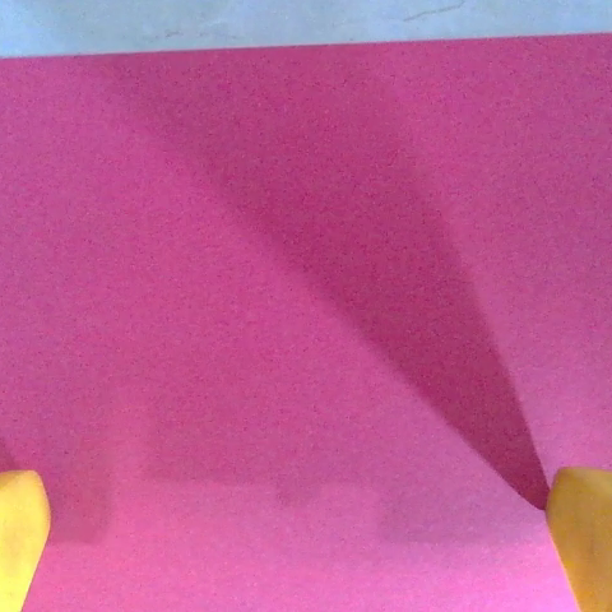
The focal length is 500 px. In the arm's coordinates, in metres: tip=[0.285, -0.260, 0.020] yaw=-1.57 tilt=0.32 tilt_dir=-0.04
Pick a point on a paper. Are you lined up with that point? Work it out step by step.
Paper: pixel (298, 282)
Going straight down, the gripper lands at: (295, 490)
Gap right in the image: about 0.001 m
Gap up in the image: about 0.040 m
Image right, in the arm's axes = (cos(yaw), sin(yaw)) = (cos(-1.57), sin(-1.57)) = (0.001, -1.000)
Image up, in the arm's axes = (-sin(yaw), cos(yaw)) = (1.000, 0.001)
Move = gap right * image right + gap up * image up = 0.001 * (0.001, -1.000) + 0.040 * (1.000, 0.001) = (0.040, -0.001) m
Target = tip + move = (0.285, -0.260) + (0.040, -0.001) = (0.325, -0.261) m
Length of the move = sqrt(0.040^2 + (-0.001)^2) = 0.040 m
Lined up (within 0.02 m)? 0.040 >= 0.02, so no
